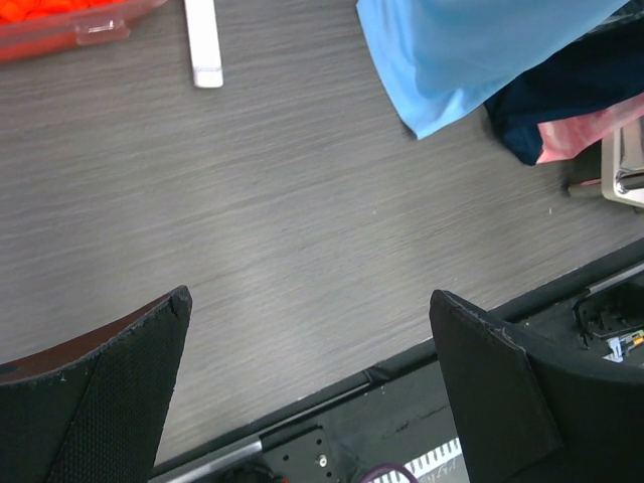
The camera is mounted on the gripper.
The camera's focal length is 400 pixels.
Prompt: need distance the surface at 501,287 to the surface at 195,300
A rough figure will do.
Response: 40 cm.

Prompt: Tell me how far it is between the surface at 21,76 and the surface at 450,91. A rough figure will do.
Response: 46 cm.

Prompt: What's the depth to the surface at 450,91? A rough figure will do.
Response: 48 cm.

Prompt: Determine whether the surface at 594,235 or the surface at 21,76 is closer to the camera.
Response: The surface at 21,76.

Prompt: Which of the surface at 195,300 and the surface at 501,287 is at the front, depth-wise?
Response: The surface at 195,300.

Prompt: Measure how far the surface at 60,255 and the surface at 594,235 are from each other. A rough figure will do.
Response: 71 cm.

Prompt: From the camera, how far is the surface at 28,272? A rough figure will do.
Response: 37 cm.

Prompt: From the viewpoint of this shot, is the surface at 60,255 under 60 cm away? Yes or no?
Response: Yes.

